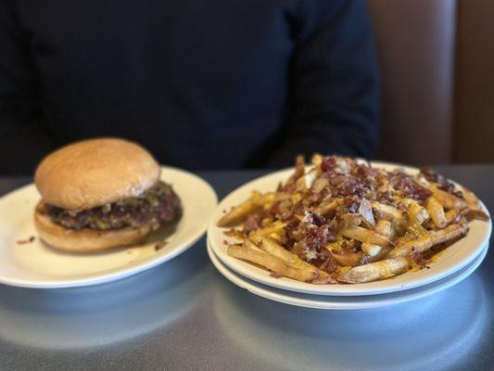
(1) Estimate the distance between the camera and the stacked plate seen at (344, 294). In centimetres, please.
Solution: 54
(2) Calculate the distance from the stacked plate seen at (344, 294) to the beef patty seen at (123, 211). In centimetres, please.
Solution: 25
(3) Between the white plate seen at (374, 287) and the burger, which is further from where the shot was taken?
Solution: burger
